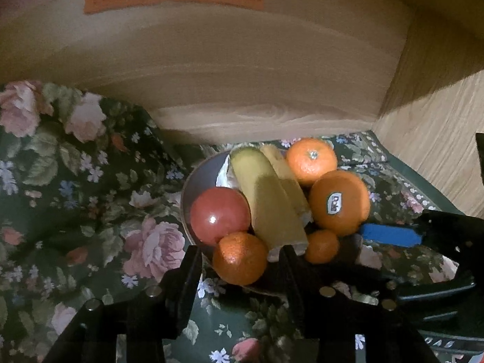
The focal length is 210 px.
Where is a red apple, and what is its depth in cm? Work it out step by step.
Position in the image: (220, 211)
Endpoints: (191, 226), (246, 201)
Apparent size = √((246 - 191)² + (226 - 201)²) = 60 px
Physical size ≈ 4.6 cm
Depth = focal length · physical size / apparent size = 210 · 4.6 / 60 = 16.1 cm
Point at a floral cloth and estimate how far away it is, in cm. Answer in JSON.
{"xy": [74, 181], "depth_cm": 13.8}
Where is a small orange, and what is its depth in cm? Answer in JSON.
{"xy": [240, 255], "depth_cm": 13.0}
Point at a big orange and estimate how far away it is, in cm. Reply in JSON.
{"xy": [338, 199], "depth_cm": 17.6}
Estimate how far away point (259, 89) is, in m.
0.264
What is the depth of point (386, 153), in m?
0.361
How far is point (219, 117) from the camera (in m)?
0.276
